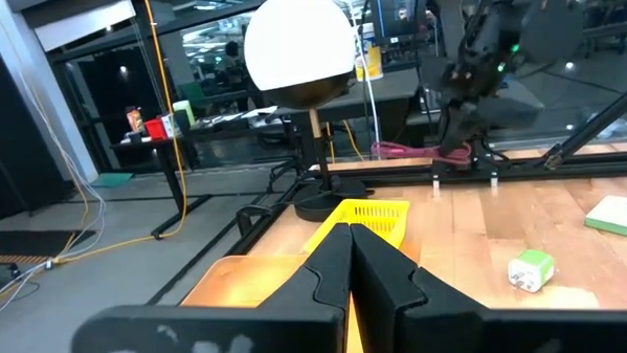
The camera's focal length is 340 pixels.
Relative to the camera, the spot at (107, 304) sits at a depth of 2.040 metres.
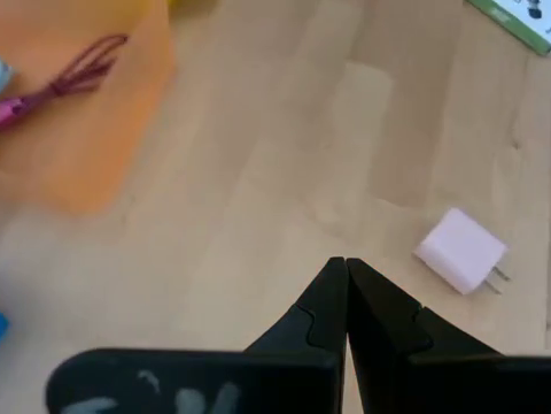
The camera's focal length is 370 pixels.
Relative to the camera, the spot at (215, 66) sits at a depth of 0.337 metres.
